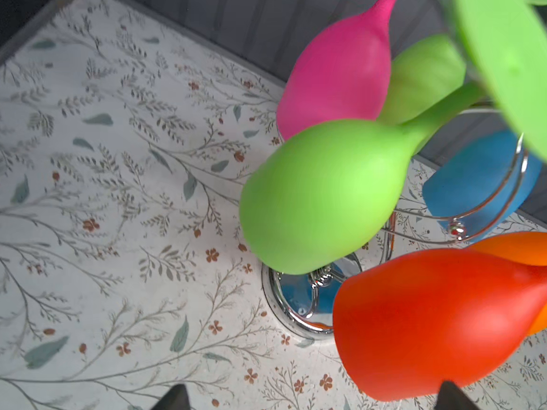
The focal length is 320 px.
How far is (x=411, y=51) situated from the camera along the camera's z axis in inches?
10.46

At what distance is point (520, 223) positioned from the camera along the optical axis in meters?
0.685

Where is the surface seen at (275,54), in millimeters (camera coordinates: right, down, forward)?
(8, -254, 595)

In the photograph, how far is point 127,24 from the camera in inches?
20.33

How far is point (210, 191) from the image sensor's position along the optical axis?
435mm

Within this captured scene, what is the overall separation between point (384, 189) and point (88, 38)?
1.598 feet

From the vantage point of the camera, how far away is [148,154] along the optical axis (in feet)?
1.406

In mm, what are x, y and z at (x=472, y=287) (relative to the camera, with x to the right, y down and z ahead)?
(100, 38, 146)

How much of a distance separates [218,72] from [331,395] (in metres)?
0.475

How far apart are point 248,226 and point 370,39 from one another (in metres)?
0.139

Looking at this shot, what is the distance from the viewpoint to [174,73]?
1.669 feet

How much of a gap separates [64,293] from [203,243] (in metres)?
0.138

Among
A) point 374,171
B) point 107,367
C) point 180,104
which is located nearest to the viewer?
point 374,171

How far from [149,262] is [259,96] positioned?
32.0 centimetres

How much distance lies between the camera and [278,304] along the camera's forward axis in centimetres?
38.1

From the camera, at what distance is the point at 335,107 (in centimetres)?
23.4

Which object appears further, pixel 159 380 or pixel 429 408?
pixel 429 408

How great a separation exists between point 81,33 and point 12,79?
11.2cm

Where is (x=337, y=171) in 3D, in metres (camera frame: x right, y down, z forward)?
(0.032, -0.015, 0.155)

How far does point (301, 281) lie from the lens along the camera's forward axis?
15.64 inches

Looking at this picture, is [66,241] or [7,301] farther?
[66,241]

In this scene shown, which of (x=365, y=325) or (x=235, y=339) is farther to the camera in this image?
(x=235, y=339)

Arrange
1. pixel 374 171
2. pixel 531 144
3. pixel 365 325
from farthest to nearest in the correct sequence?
1. pixel 365 325
2. pixel 374 171
3. pixel 531 144
